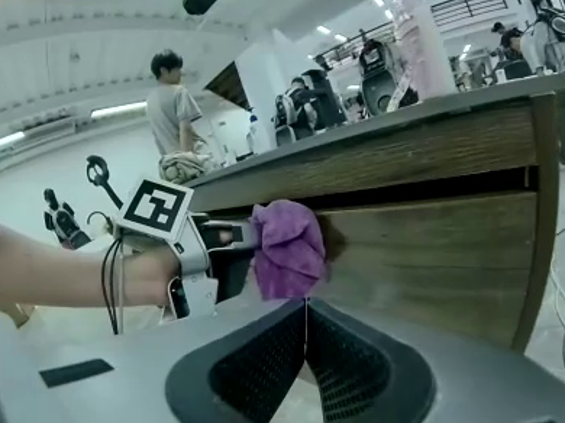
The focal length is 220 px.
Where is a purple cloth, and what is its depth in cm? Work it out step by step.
Position in the image: (290, 258)
Edges: (257, 249), (323, 248)
Size in pixels = sqrt((323 - 257)^2 + (249 - 248)^2) = 66 px
Real size ≈ 8.2 cm
Depth = focal length * real size / size in pixels = 220 * 8.2 / 66 = 27.3 cm
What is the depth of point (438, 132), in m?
0.160
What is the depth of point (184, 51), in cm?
302.9
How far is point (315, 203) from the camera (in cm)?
26.6
